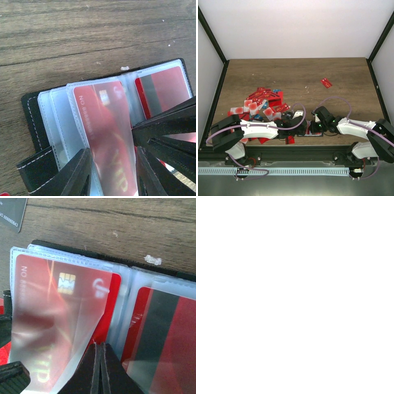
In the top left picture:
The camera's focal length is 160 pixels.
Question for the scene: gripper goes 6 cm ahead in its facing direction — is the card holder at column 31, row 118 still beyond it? no
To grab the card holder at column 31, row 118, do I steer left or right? left
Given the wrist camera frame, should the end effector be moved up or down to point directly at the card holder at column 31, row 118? up
